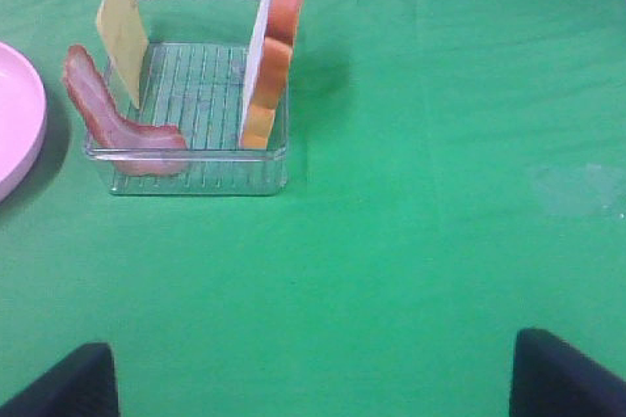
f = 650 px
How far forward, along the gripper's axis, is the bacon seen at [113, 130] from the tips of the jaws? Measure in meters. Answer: 0.332
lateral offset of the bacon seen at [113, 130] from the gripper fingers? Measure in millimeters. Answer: left 123
